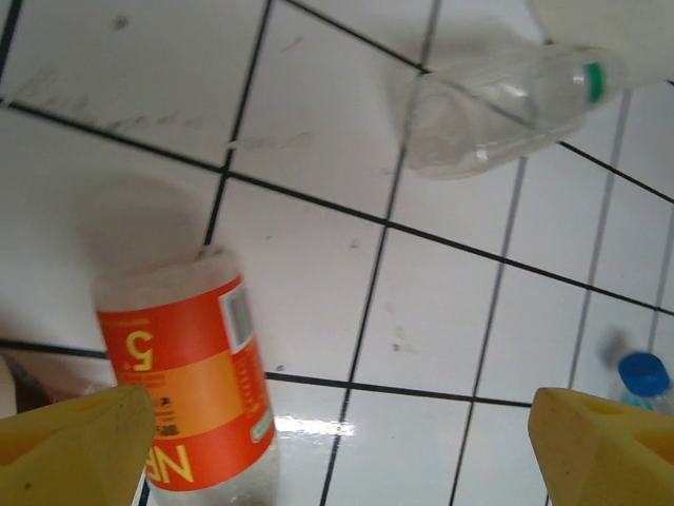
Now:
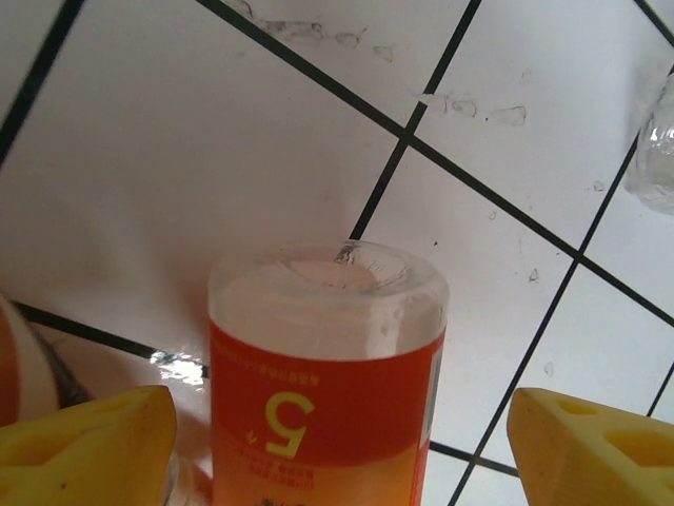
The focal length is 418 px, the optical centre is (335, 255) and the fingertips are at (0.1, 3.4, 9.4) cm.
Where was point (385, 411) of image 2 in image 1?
[195, 329]
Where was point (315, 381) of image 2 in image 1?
[147, 321]
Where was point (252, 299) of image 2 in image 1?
[111, 289]
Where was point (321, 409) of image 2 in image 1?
[155, 336]
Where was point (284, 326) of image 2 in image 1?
[127, 297]
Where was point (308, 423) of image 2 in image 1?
[151, 346]
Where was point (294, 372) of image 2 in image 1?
[134, 319]
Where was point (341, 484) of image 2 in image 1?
[183, 378]
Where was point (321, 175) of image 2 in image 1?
[171, 210]
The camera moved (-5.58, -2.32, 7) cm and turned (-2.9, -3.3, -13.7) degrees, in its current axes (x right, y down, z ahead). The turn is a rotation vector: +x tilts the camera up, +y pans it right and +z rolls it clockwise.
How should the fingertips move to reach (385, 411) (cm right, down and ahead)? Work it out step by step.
In image 1: (195, 329)
Lens distortion: small
Without the rotation = (195, 329) rotated by (2.9, 3.3, 13.7) degrees = (211, 275)
Shift in x = 211 − 385 = -174 px
Pixels from centre = 211 − 335 = -124 px
Depth = (focal length × move right − pixels from centre × move ahead) ÷ shift = (418 × (-5.58) − (-124) × 7) ÷ (-174) = (-2332.44 − (-868)) ÷ (-174) = -1464.44 ÷ (-174) = 8.4 cm
Right of the camera = (x − centre x) × depth ÷ focal length = (385 − 335) × 8.4 ÷ 418 = 1.0 cm
Down from the camera = (y − centre y) × depth ÷ focal length = (411 − 255) × 8.4 ÷ 418 = 3.1 cm
Offset = (right, down, depth) − fingertips = (1.0, 3.1, 8.4) − (0.1, 3.4, 9.4) = (0.9, -0.3, -1.0) cm
Between the fingers? yes
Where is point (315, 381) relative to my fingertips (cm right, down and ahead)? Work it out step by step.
In image 1: (147, 321)
Lens distortion: small
Without the rotation = (147, 321) rotated by (2.9, 3.3, 13.7) degrees = (168, 256)
Shift in x = 168 − 315 = -147 px
Pixels from centre = 168 − 335 = -167 px
Depth = (focal length × move right − pixels from centre × move ahead) ÷ shift = (418 × (-5.58) − (-167) × 7) ÷ (-147) = (-2332.44 − (-1169)) ÷ (-147) = -1163.44 ÷ (-147) = 7.9 cm
Right of the camera = (x − centre x) × depth ÷ focal length = (315 − 335) × 7.9 ÷ 418 = -0.4 cm
Down from the camera = (y − centre y) × depth ÷ focal length = (381 − 255) × 7.9 ÷ 418 = 2.4 cm
Offset = (right, down, depth) − fingertips = (-0.4, 2.4, 7.9) − (0.1, 3.4, 9.4) = (-0.5, -1.0, -1.5) cm
Between the fingers? maybe
